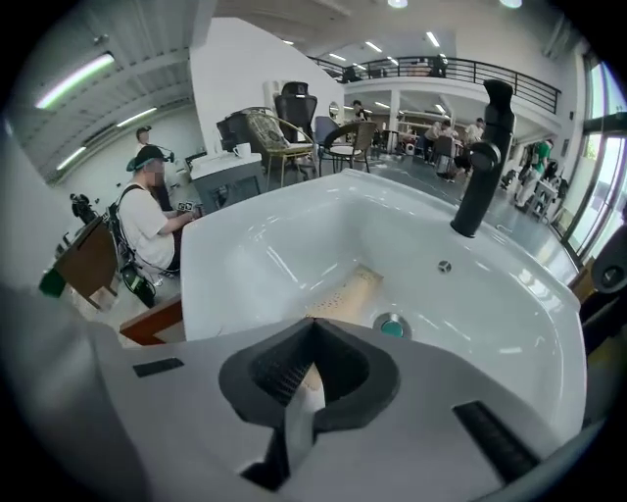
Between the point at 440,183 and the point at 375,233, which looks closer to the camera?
the point at 375,233

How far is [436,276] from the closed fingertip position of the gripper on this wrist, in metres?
0.195

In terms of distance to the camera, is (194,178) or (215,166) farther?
(215,166)

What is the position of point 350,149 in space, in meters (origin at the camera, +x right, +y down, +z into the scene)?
(0.307, -0.881, 1.205)

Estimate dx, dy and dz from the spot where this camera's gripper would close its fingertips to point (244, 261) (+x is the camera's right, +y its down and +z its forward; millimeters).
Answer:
(-76, -36, 55)

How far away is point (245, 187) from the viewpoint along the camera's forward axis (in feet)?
3.103

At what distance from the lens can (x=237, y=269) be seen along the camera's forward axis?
5.82 inches

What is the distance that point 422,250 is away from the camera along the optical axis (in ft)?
0.645

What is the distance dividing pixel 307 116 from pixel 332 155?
70.4 centimetres

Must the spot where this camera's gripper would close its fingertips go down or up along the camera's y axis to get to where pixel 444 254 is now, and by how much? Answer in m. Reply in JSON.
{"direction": "up", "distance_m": 0.041}

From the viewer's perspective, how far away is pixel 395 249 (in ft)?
0.732

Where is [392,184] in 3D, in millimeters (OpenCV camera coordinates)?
(164, -133, 290)

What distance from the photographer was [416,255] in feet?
0.662

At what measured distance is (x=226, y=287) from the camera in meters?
0.125

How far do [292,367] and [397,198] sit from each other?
0.291 metres

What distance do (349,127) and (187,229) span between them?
1.295 meters

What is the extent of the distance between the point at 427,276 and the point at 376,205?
143 millimetres

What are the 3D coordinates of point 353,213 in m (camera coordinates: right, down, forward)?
(0.066, -0.059, 0.260)

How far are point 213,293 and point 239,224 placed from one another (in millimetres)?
122

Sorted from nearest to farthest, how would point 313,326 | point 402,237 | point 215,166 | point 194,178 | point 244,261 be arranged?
point 313,326 → point 244,261 → point 402,237 → point 194,178 → point 215,166

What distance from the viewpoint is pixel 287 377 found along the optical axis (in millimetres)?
74

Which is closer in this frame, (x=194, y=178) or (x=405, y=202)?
(x=405, y=202)

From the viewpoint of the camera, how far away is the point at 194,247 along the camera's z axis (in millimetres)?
167

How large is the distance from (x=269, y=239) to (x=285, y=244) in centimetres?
2.4

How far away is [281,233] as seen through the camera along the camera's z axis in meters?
0.214

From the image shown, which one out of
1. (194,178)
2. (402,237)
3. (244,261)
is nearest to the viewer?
(244,261)

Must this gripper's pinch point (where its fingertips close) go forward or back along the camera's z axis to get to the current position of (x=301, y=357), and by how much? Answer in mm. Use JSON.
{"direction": "back", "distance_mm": 20}
